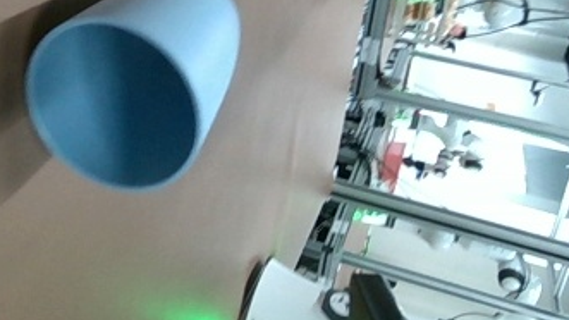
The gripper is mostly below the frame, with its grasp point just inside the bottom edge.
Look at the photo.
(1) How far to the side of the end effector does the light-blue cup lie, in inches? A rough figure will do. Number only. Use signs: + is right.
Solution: -1
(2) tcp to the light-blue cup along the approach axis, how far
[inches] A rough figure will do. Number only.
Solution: 6
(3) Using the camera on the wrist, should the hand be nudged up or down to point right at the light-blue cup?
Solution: up
